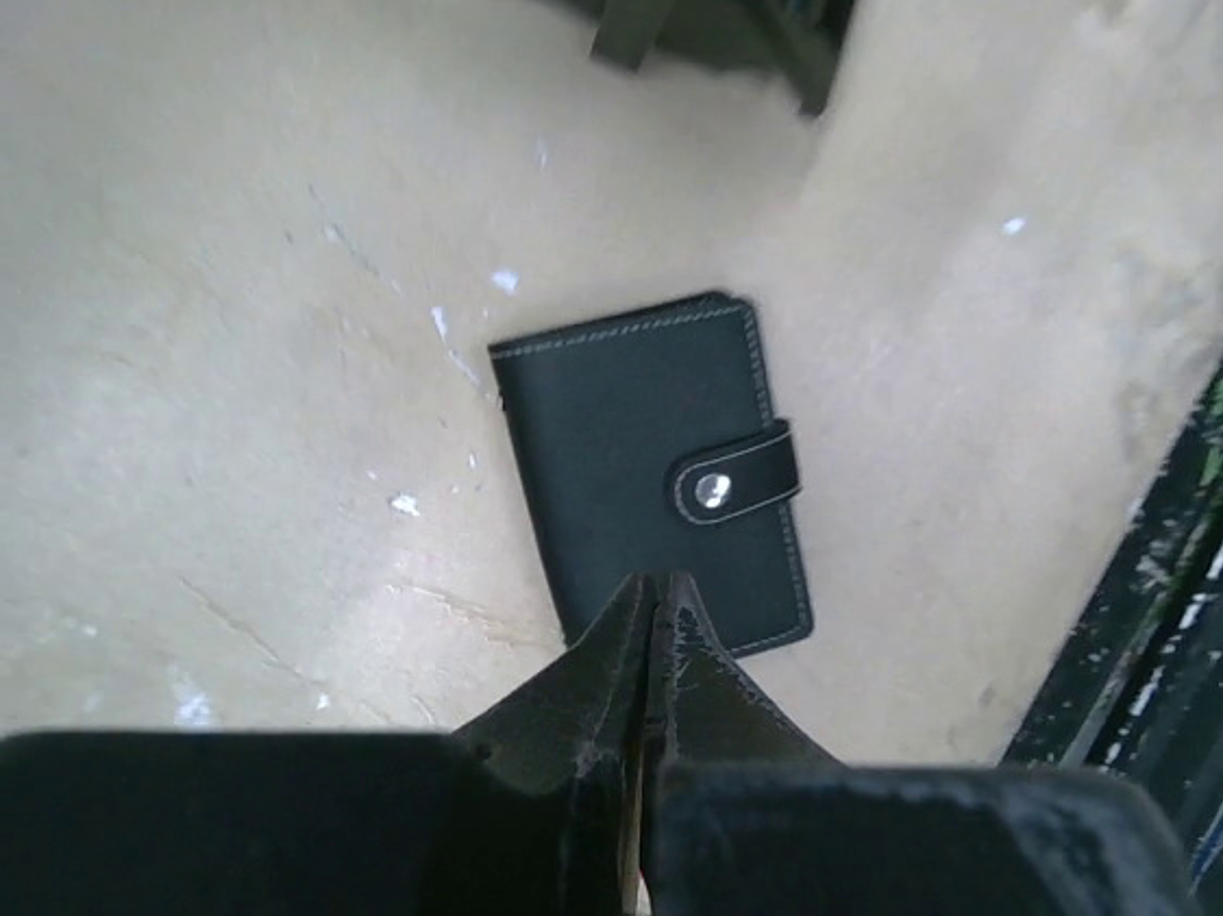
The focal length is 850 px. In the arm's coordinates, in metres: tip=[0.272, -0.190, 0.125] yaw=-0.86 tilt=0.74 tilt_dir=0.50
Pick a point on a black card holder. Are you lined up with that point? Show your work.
Black card holder: pixel (649, 440)
Where the gripper would land if lowered vertically: (612, 504)
Offset right in the image ≈ 0.011 m
Offset up in the image ≈ 0.019 m
Image right, in the arm's axes = (cos(yaw), sin(yaw)) = (cos(-0.86), sin(-0.86)) = (0.652, -0.758)
Image up, in the arm's axes = (-sin(yaw), cos(yaw)) = (0.758, 0.652)
Move = offset right · image right + offset up · image up = 0.011 · (0.652, -0.758) + 0.019 · (0.758, 0.652) = (0.022, 0.004) m
Goal = tip + move = (0.272, -0.190) + (0.022, 0.004) = (0.294, -0.186) m
Distance to move = √(0.022² + 0.004²) = 0.022 m
Lined up (within 0.02 m)? 0.022 ≥ 0.02, so no
